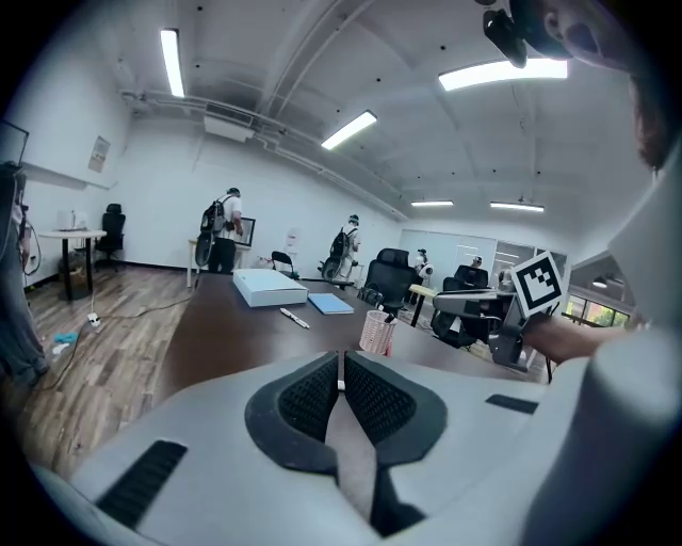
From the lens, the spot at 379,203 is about 455.7 centimetres away.
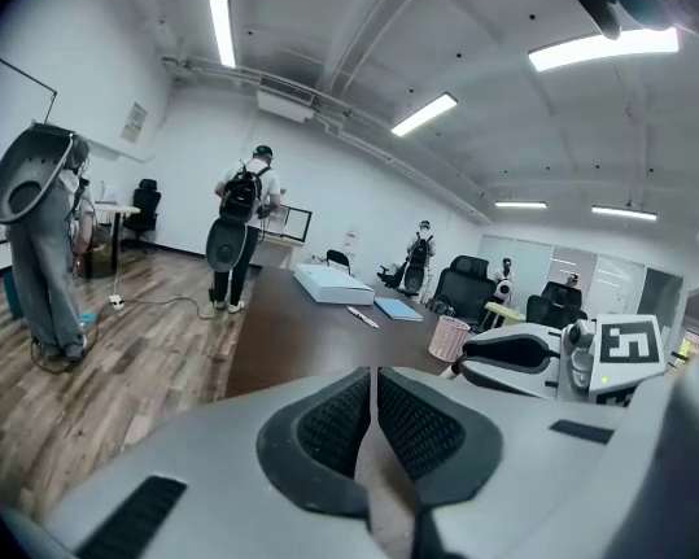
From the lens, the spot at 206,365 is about 115.9 centimetres away.
